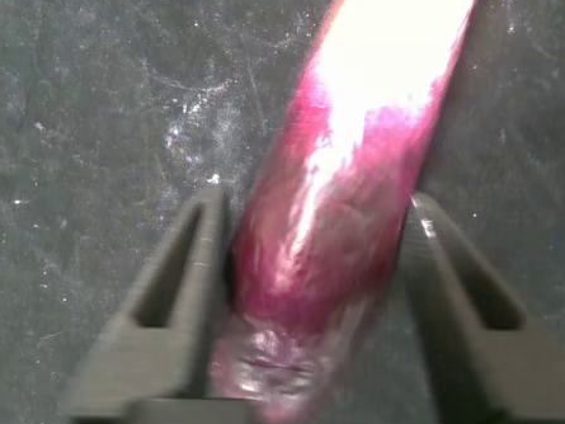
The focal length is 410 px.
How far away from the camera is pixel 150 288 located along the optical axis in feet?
0.277

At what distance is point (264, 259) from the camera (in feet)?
0.322

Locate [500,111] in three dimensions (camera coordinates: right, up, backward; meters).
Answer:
(0.066, 0.031, -0.126)

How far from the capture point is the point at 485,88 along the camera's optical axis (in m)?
0.124

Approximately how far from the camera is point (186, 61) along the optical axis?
12.9 centimetres

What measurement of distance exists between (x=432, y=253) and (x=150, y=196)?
0.303 ft

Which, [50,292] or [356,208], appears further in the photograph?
[50,292]

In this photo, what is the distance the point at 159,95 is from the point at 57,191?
0.049 metres

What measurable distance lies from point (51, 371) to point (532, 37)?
20.1cm

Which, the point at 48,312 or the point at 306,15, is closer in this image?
the point at 306,15

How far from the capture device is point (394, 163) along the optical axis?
99 mm

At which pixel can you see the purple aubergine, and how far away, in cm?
(347, 203), 9.7 cm

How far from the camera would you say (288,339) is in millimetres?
101

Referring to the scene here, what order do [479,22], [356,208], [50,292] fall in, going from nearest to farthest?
1. [356,208]
2. [479,22]
3. [50,292]

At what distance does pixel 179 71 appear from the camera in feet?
0.427

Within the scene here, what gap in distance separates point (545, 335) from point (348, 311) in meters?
0.042

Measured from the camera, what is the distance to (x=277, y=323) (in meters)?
0.099

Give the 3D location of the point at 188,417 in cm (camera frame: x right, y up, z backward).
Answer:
(-1.4, -3.0, -5.9)
